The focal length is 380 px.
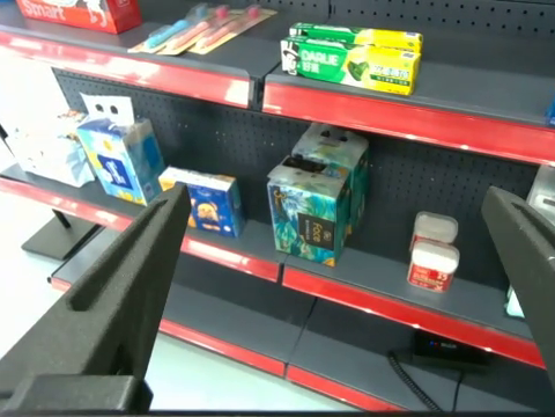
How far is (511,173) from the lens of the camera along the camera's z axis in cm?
69.5

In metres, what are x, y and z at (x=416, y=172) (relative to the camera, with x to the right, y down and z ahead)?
(0.295, -0.077, 0.773)

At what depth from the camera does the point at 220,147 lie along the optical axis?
3.229 feet

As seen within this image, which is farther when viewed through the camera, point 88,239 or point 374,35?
point 88,239

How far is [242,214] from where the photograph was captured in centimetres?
82.1

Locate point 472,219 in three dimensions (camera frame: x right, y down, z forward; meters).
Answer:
(0.417, 0.023, 0.772)

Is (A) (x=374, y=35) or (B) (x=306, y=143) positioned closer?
(A) (x=374, y=35)

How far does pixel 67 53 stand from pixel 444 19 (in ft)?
2.011

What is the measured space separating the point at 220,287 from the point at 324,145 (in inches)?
23.17

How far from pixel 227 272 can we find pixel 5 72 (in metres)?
1.310

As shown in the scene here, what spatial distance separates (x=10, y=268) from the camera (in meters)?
1.351

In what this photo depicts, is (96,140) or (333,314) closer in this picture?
(96,140)

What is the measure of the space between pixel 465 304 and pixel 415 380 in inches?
13.10

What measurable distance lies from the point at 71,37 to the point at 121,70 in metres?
0.126

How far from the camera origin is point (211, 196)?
0.754 meters

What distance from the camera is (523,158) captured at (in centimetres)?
40.7

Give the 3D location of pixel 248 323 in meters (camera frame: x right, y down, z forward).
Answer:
(-0.076, 0.311, 1.028)

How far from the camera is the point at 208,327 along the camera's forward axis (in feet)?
3.339

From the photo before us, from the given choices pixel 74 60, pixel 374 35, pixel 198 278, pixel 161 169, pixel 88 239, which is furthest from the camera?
pixel 88 239

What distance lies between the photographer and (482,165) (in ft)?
2.331

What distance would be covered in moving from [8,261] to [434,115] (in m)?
1.476

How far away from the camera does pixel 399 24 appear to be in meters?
0.641

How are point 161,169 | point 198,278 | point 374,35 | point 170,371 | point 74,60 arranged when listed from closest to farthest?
point 374,35 < point 74,60 < point 161,169 < point 170,371 < point 198,278
